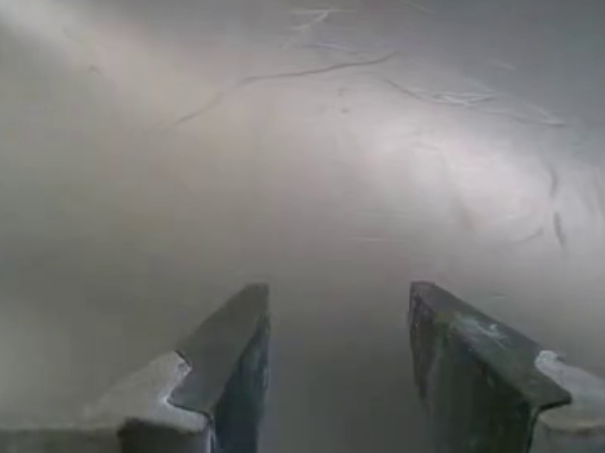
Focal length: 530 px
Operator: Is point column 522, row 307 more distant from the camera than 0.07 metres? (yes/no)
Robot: Yes
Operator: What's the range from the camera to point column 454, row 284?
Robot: 0.182 metres
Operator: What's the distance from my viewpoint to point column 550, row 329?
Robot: 0.172 metres
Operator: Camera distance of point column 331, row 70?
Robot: 0.211 metres
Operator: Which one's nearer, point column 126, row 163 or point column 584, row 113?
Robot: Point column 584, row 113
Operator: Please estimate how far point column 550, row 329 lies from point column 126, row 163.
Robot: 0.177 metres
